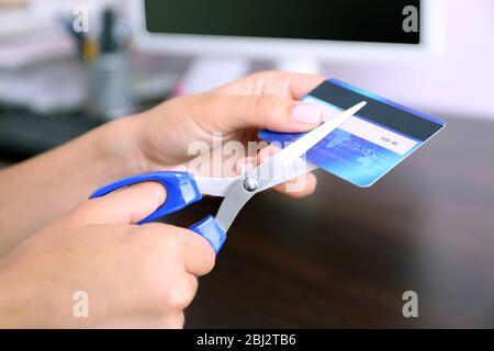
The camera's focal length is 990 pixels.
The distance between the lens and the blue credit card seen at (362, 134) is 54.8 centimeters.
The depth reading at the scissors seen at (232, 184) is 53.4 centimeters.
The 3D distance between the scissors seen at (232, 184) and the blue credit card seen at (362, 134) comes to 7.9 centimeters.
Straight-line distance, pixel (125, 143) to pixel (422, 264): 20.7 centimeters.
